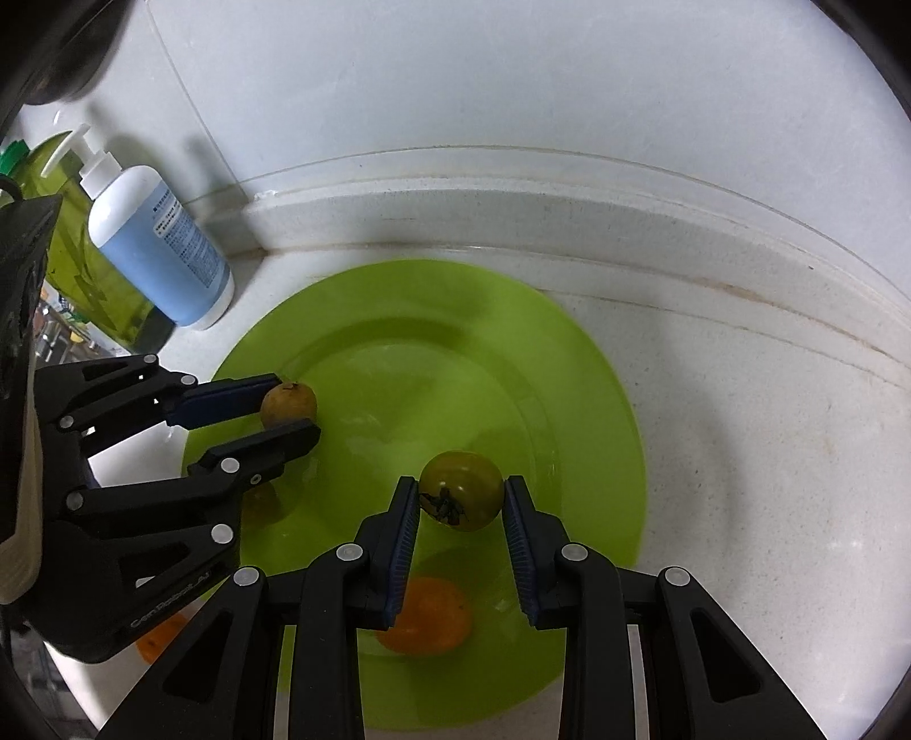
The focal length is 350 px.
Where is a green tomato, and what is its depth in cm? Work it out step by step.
Location: (463, 489)
Opposite edges: (452, 527), (470, 452)
Span in pixels = sqrt((470 - 452)^2 + (527 - 452)^2) = 77 px
True span ≈ 2.5 cm
Depth = focal length * true span / span in pixels = 350 * 2.5 / 77 = 11.4 cm
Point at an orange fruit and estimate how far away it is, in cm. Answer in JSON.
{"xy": [427, 617], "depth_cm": 9.6}
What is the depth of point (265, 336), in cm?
17.0
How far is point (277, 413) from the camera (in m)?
0.14
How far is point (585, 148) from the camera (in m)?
0.14
